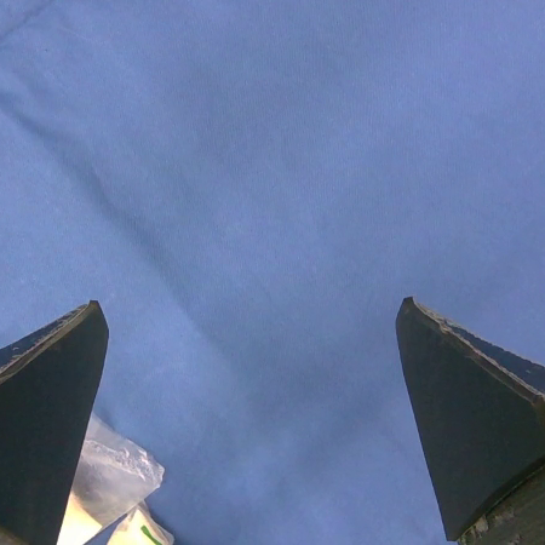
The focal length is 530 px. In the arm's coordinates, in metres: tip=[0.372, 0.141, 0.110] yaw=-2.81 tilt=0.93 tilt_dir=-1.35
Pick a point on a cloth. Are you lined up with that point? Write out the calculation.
Cloth: at (245, 150)
Spot straight below the gripper: (220, 299)
Gap right in the picture ~ 0.011 m
Gap up in the picture ~ 0.071 m
Picture right, in the arm's axes = (cos(yaw), sin(yaw)) = (cos(-2.81), sin(-2.81)) = (-0.946, -0.326)
Picture up, in the arm's axes = (-sin(yaw), cos(yaw)) = (0.326, -0.946)
Move = gap right * picture right + gap up * picture up = 0.011 * (-0.946, -0.326) + 0.071 * (0.326, -0.946) = (0.013, -0.071) m
Goal = tip + move = (0.372, 0.141) + (0.013, -0.071) = (0.385, 0.070) m
Distance to move = sqrt(0.013**2 + (-0.071)**2) = 0.072 m
Lined up (within 0.02 m)? 0.072 >= 0.02, so no
